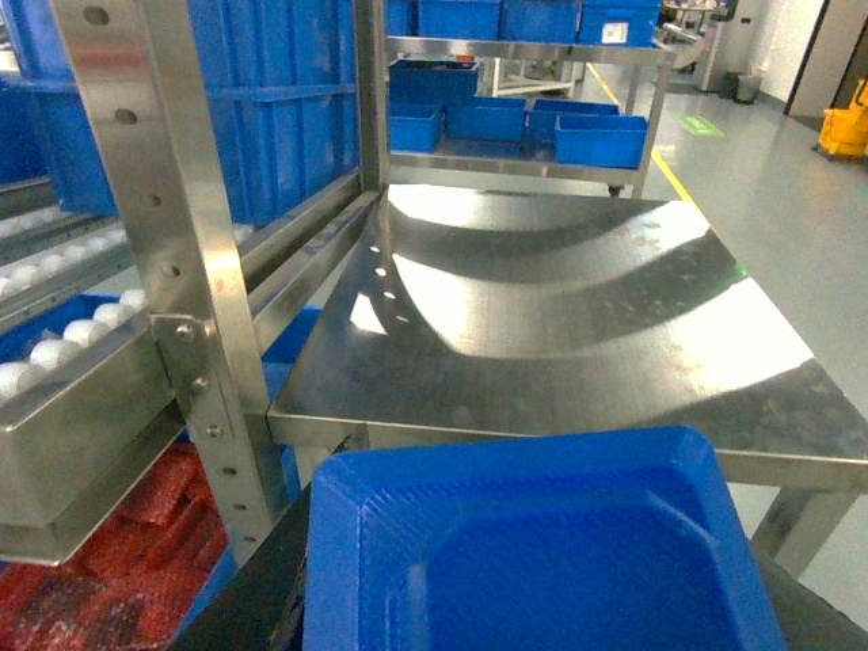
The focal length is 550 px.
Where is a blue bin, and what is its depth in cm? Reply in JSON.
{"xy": [634, 548], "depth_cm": 5.9}
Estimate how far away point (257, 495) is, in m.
0.494
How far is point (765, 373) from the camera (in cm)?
54.0
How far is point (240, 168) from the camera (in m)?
0.692
